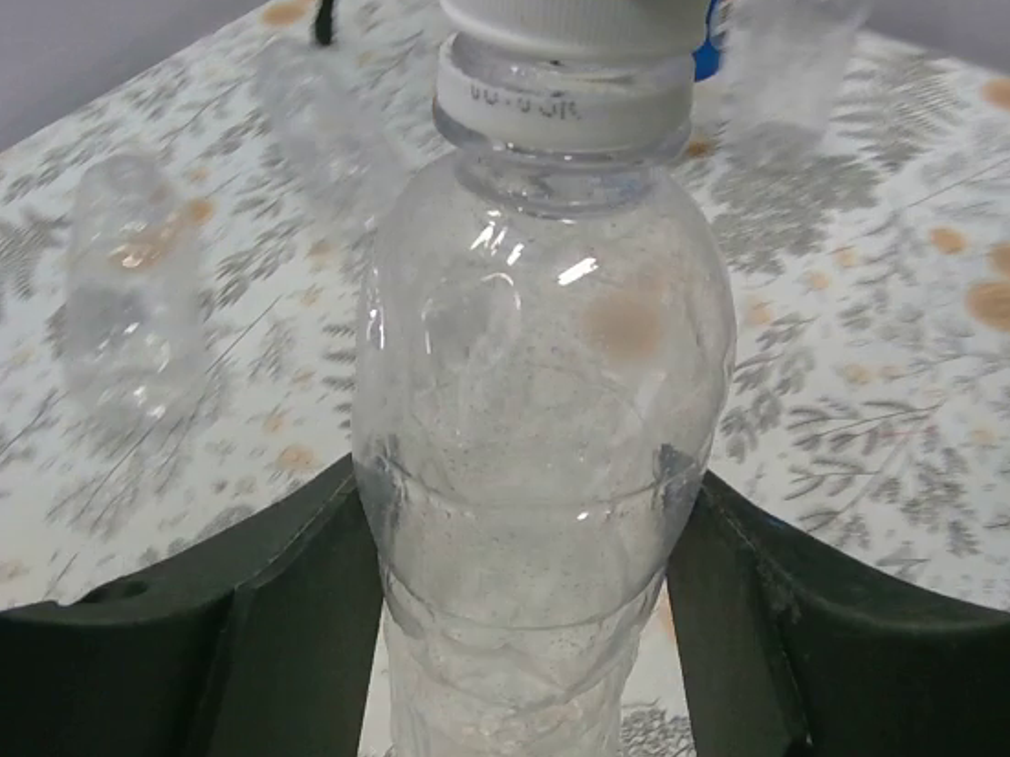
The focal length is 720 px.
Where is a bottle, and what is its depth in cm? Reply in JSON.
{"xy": [132, 341], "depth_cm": 41.6}
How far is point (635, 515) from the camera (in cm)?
10.2
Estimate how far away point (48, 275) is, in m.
0.454
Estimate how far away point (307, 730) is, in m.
0.090
